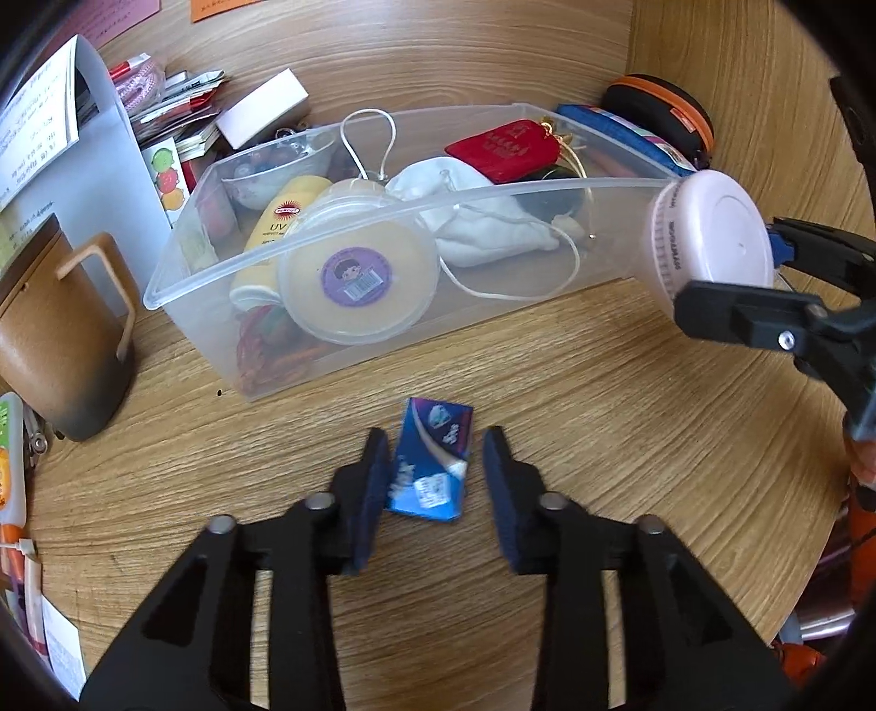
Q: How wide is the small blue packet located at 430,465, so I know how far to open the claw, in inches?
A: Just about 1 in.
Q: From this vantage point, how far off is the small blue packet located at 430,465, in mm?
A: Estimated at 116 mm.
